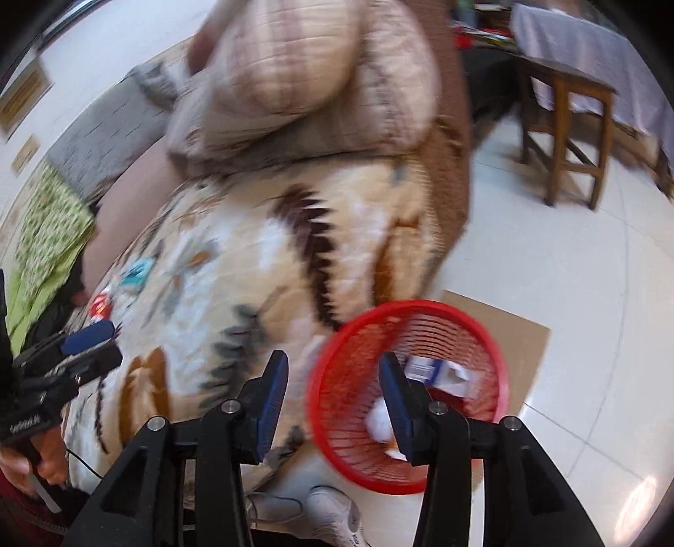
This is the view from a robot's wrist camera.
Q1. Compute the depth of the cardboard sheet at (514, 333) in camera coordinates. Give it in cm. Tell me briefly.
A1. 37.1 cm.

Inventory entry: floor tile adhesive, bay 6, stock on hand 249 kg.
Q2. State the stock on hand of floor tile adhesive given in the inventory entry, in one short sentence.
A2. The stock on hand is 249 kg.

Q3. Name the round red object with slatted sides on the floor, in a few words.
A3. A plastic basket

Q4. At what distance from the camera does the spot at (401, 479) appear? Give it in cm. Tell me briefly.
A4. Depth: 19.9 cm.

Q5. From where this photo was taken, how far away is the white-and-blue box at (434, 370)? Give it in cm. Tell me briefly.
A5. Roughly 28.2 cm from the viewpoint.

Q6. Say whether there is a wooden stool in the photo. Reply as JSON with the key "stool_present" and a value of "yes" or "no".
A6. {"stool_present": "yes"}

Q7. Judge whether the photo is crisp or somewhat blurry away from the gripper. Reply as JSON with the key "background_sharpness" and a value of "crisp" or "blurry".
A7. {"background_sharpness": "blurry"}

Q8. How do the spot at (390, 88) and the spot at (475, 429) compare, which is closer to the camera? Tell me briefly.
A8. Closer: the spot at (475, 429)

